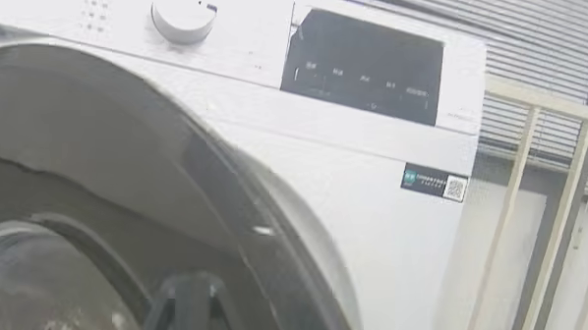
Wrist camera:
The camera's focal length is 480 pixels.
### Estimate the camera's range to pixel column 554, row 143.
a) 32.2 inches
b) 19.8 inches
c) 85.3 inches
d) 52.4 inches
d) 52.4 inches

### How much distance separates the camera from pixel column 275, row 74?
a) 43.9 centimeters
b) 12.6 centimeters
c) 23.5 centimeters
a) 43.9 centimeters

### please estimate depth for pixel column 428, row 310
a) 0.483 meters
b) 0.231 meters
a) 0.483 meters

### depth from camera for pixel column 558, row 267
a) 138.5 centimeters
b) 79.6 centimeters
a) 138.5 centimeters

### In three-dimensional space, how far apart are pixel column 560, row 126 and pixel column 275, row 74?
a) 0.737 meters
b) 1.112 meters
b) 1.112 meters

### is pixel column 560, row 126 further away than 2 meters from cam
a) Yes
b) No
b) No

